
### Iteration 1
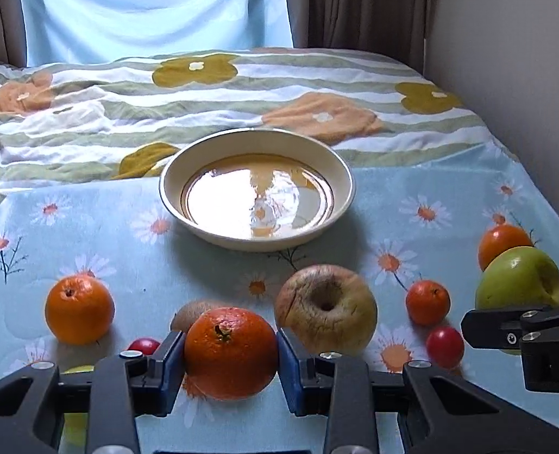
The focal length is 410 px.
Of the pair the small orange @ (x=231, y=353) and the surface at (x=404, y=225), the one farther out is the surface at (x=404, y=225).
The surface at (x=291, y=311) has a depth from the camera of 0.26 m.

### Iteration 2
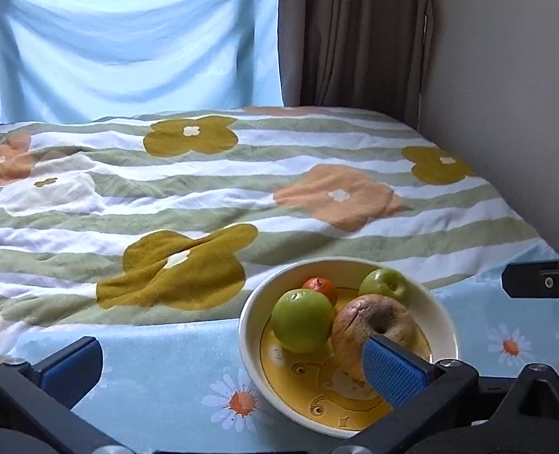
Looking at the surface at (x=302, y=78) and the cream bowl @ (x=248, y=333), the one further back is the surface at (x=302, y=78).
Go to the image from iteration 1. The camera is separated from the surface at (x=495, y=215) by 0.43 m.
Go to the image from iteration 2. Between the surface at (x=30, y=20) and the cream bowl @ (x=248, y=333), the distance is 1.46 m.
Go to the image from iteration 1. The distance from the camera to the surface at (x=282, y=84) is 1.10 m.
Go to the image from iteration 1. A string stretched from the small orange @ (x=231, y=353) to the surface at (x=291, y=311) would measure 0.14 m.
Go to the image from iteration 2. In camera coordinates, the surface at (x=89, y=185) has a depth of 0.87 m.
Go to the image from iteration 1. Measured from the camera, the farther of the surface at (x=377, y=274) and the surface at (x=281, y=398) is the surface at (x=377, y=274).
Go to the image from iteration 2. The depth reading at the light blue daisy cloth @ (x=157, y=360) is 0.33 m.
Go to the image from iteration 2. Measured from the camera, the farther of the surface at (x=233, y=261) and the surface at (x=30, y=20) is the surface at (x=30, y=20).
